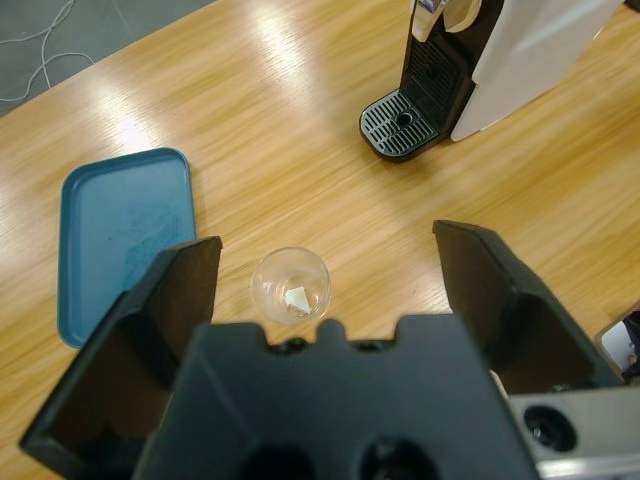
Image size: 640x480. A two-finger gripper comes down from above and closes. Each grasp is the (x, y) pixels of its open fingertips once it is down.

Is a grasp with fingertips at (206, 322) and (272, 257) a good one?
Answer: No

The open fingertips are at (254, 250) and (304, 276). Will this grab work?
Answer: Yes

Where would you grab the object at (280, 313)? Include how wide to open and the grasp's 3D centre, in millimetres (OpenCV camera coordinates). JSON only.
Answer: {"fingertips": [[259, 318], [322, 251]], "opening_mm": 90, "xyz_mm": [-35, 25, 294]}

